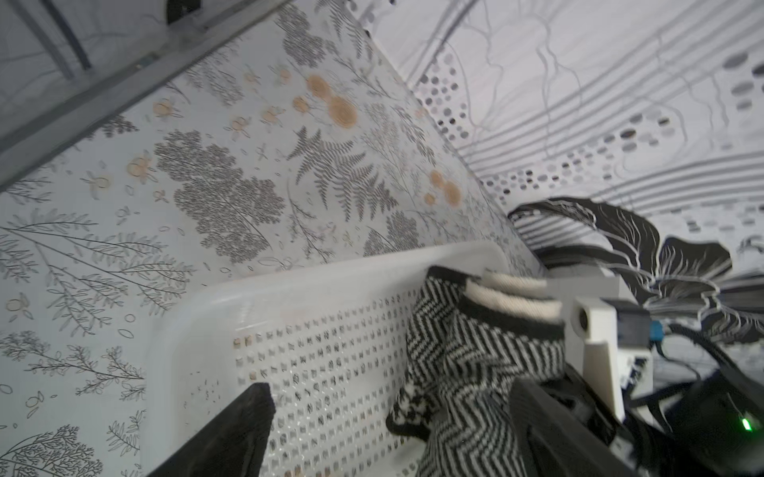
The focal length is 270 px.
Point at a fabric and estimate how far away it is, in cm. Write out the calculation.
Position in the image: (415, 408)
Endpoints: (408, 435), (446, 268)
Size in pixels = sqrt((446 - 408)^2 + (435 - 268)^2) = 171 px
Actual size ≈ 17.7 cm
Distance = focal length * actual size / size in pixels = 270 * 17.7 / 171 = 27.9 cm
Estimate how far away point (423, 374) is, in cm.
28.0
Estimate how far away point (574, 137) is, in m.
0.398
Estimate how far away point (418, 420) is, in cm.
28.8
